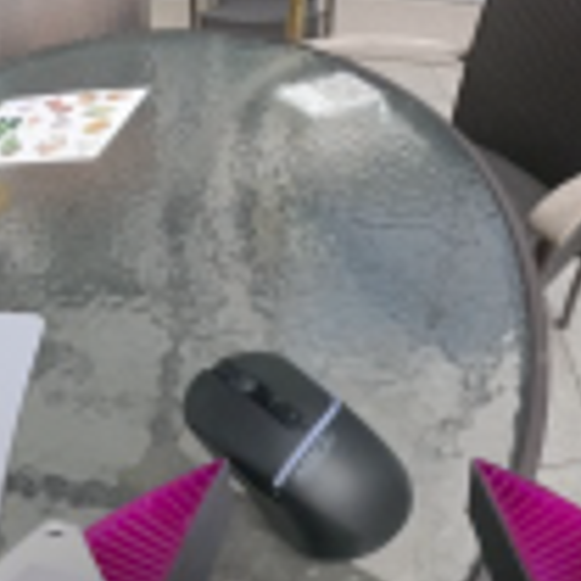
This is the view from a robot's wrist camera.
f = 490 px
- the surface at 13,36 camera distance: 106.9 cm
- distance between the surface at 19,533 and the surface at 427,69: 279.3 cm
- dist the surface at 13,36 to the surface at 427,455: 144.3 cm
